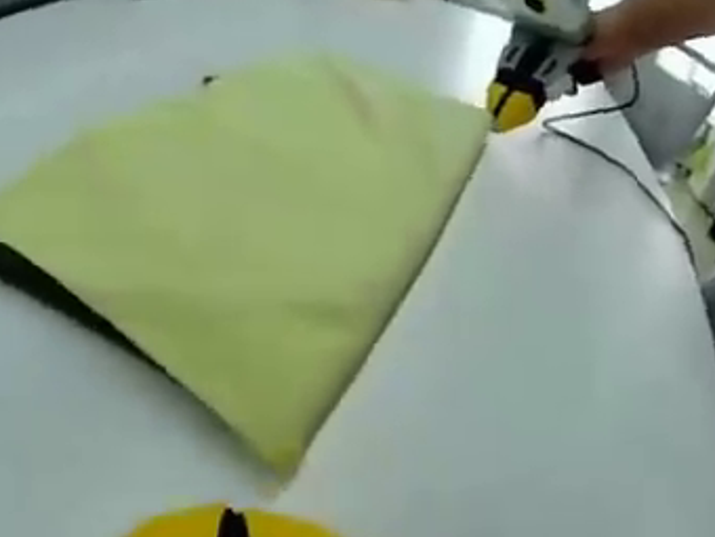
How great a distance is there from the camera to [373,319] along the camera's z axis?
0.591 feet

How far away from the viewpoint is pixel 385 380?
162 millimetres

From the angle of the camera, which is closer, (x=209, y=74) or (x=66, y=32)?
(x=209, y=74)

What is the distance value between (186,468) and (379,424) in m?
0.066

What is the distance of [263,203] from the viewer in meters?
0.219

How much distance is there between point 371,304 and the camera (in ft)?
0.607

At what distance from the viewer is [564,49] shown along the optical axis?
364mm

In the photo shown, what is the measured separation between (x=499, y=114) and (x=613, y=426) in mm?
295

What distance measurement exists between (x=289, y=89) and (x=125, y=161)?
16.7cm

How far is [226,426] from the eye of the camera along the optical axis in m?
0.131

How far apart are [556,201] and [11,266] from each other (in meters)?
0.350

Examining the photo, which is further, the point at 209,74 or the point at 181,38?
the point at 181,38

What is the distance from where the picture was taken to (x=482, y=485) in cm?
13.9

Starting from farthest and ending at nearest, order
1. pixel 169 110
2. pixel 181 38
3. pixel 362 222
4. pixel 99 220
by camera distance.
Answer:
pixel 181 38, pixel 169 110, pixel 362 222, pixel 99 220

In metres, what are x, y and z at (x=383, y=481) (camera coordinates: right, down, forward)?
(0.011, 0.067, 0.132)

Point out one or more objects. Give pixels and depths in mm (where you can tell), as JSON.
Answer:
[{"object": "cable", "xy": [631, 173]}, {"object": "yellow garment", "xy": [244, 226], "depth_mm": 202}, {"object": "dark template", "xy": [51, 289], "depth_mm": 149}]

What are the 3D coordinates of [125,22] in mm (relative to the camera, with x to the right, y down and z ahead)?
(-317, -382, 531)

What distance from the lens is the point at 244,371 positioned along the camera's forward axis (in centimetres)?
14.4
